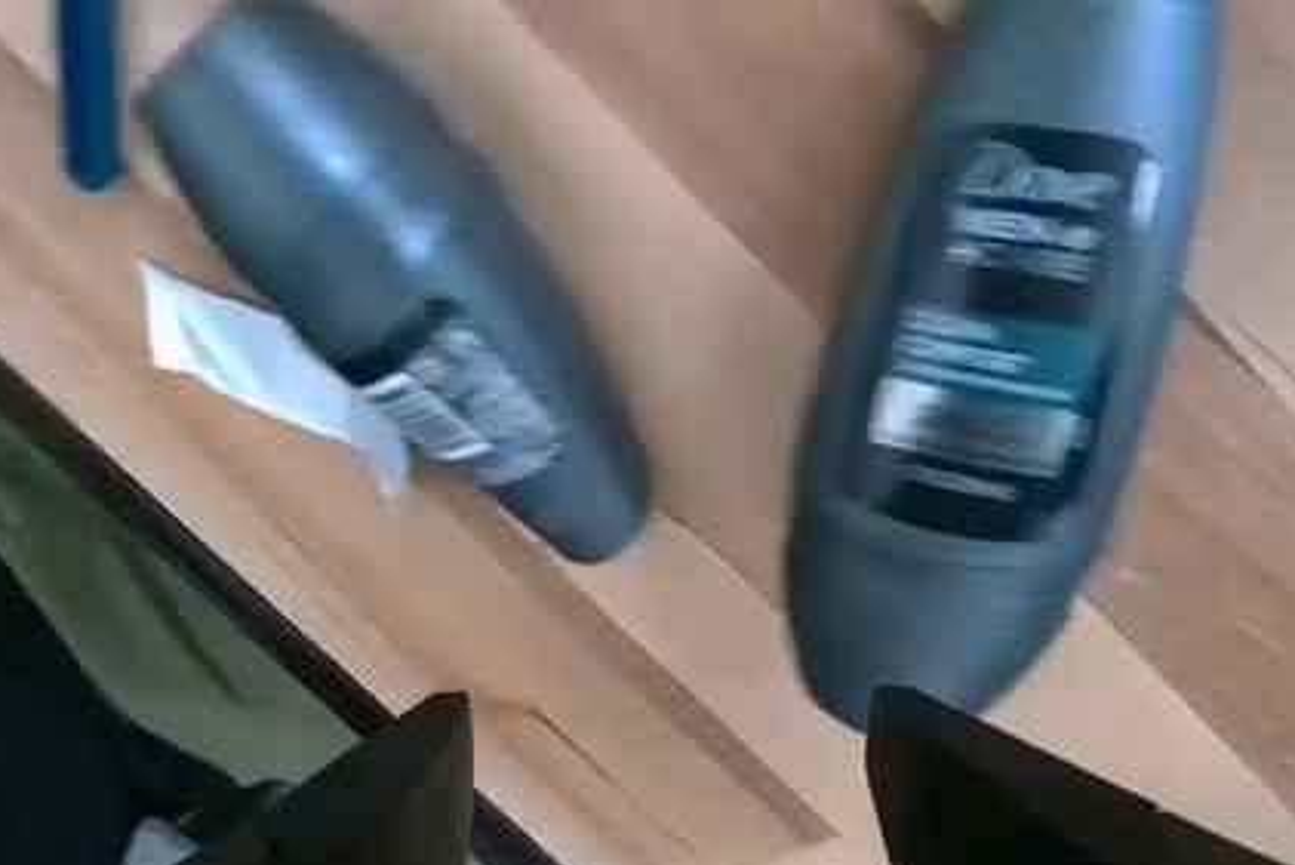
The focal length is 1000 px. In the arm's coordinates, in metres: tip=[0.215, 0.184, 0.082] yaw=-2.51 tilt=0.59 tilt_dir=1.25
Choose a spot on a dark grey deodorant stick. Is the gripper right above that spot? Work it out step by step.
Dark grey deodorant stick: pixel (988, 340)
Going straight down, the gripper lands at: (828, 500)
Gap right in the image: about 0.015 m
Gap up in the image: about 0.025 m
Image right, in the arm's axes = (cos(yaw), sin(yaw)) = (cos(-2.51), sin(-2.51)) = (-0.807, -0.590)
Image up, in the arm's axes = (-sin(yaw), cos(yaw)) = (0.590, -0.807)
Move = gap right * image right + gap up * image up = 0.015 * (-0.807, -0.590) + 0.025 * (0.590, -0.807) = (0.003, -0.029) m
Target = tip + move = (0.215, 0.184) + (0.003, -0.029) = (0.218, 0.155) m
Distance to move = sqrt(0.003^2 + (-0.029)^2) = 0.029 m
Lined up (within 0.02 m)? 0.029 >= 0.02, so no
